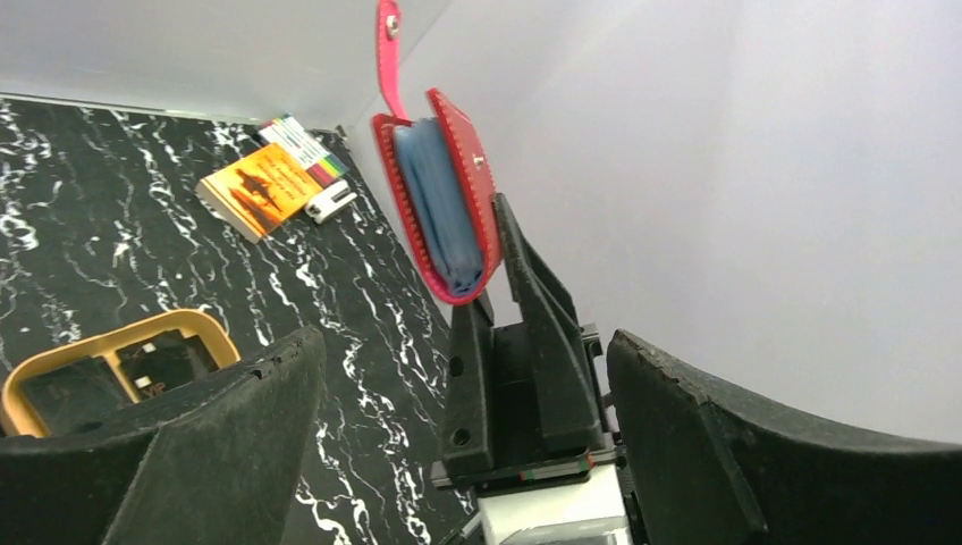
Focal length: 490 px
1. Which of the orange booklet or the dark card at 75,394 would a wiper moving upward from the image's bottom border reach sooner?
The dark card.
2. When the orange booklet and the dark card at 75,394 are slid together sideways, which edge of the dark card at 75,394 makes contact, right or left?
Right.
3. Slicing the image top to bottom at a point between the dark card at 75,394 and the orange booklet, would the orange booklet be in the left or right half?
Right.
